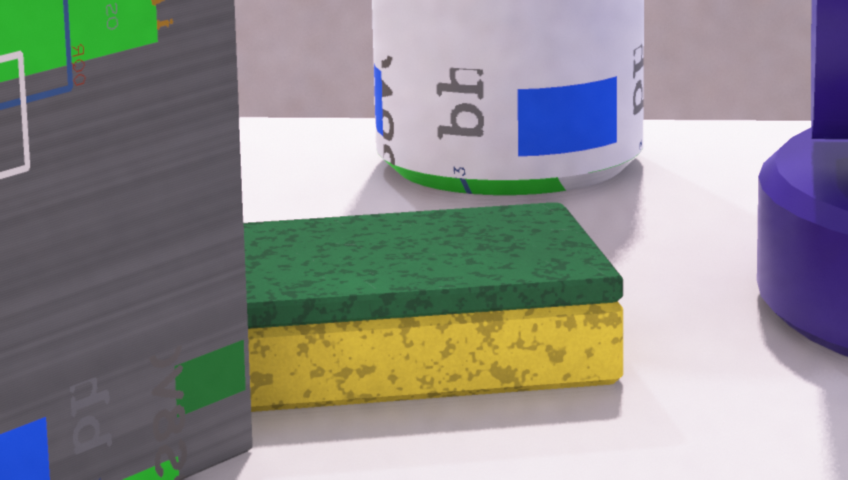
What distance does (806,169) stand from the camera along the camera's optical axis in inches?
26.16

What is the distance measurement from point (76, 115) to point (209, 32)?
3.9 cm

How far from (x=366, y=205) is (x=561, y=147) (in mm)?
57

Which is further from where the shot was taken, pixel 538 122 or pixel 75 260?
pixel 538 122

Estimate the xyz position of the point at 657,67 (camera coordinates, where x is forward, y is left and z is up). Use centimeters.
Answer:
(121.7, -10.3, 7.6)

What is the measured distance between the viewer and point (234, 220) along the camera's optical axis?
1.870ft

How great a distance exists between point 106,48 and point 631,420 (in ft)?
0.48

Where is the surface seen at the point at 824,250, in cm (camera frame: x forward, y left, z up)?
(63.2, -9.2, -0.2)

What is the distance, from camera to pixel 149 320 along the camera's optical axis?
555 millimetres

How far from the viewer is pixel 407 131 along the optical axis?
0.78m

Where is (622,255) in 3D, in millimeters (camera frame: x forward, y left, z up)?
(720, -52, -4)

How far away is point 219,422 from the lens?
577 mm

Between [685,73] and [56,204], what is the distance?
715mm

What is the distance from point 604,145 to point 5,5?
29.7 cm

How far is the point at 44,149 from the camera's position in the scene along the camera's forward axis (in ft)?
1.72

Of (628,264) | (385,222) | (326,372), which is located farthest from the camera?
(628,264)

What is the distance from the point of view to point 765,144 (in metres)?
0.83

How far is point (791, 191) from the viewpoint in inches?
25.56

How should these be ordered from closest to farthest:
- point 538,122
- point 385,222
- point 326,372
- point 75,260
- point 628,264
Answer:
1. point 75,260
2. point 326,372
3. point 385,222
4. point 628,264
5. point 538,122

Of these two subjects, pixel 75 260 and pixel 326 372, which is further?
pixel 326 372

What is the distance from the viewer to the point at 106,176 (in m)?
0.54

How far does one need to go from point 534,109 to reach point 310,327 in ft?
0.58
